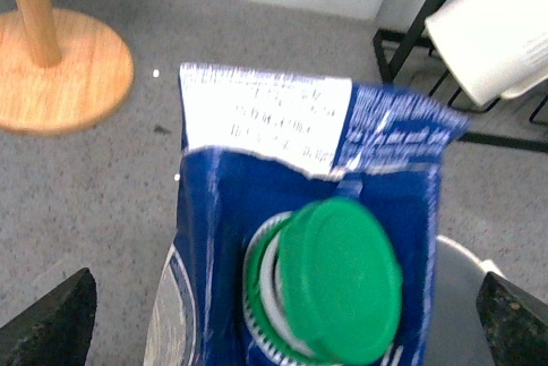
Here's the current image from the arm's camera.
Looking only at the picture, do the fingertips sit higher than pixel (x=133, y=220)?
No.
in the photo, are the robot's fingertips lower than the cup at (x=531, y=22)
Yes.
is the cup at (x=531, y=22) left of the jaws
No.
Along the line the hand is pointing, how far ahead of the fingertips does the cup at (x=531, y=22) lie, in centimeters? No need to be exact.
24cm.
